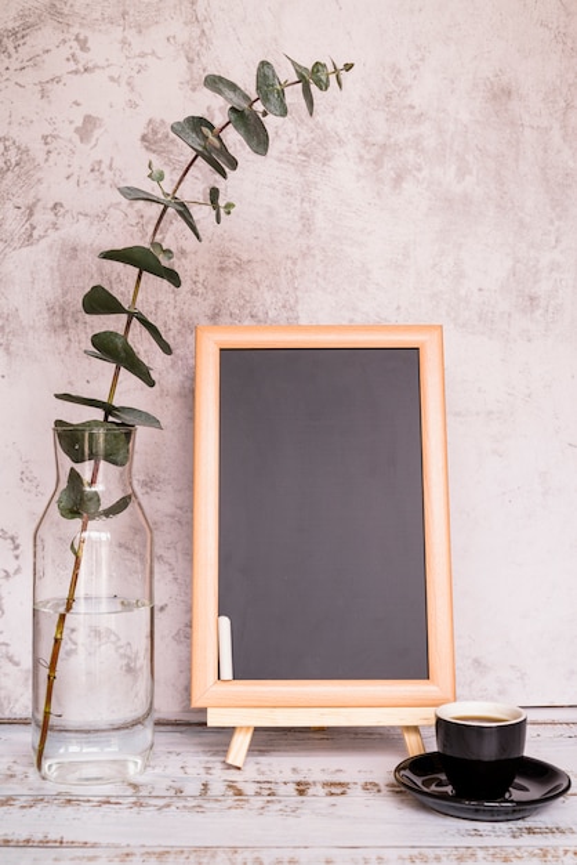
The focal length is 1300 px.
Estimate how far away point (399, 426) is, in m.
1.014
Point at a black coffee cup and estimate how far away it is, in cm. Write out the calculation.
Pixel: (481, 746)
Opposite edges: (476, 701), (485, 799)
Size in pixels = √((485 − 476)² + (799 − 701)²) = 98 px
Physical size ≈ 6.6 cm
Depth = focal length × physical size ÷ size in pixels = 1300 × 6.6 ÷ 98 = 87.6 cm
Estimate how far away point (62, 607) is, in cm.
98.5
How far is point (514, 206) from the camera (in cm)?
113.3
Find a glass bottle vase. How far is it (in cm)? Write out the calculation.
Pixel: (93, 614)
Opposite edges: (90, 782), (95, 420)
Size in pixels = √((95 − 90)² + (782 − 420)²) = 362 px
Physical size ≈ 27.1 cm
Depth = focal length × physical size ÷ size in pixels = 1300 × 27.1 ÷ 362 = 97.3 cm
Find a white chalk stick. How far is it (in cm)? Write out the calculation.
Pixel: (224, 648)
Opposite edges: (224, 616), (225, 679)
Size in pixels = √((225 − 224)² + (679 − 616)²) = 63 px
Physical size ≈ 4.6 cm
Depth = focal length × physical size ÷ size in pixels = 1300 × 4.6 ÷ 63 = 94.9 cm
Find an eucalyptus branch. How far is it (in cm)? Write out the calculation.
Pixel: (152, 263)
Opposite edges: (36, 760), (262, 64)
Size in pixels = √((262 − 36)² + (760 − 64)²) = 732 px
Physical size ≈ 54.5 cm
Depth = focal length × physical size ÷ size in pixels = 1300 × 54.5 ÷ 732 = 96.8 cm
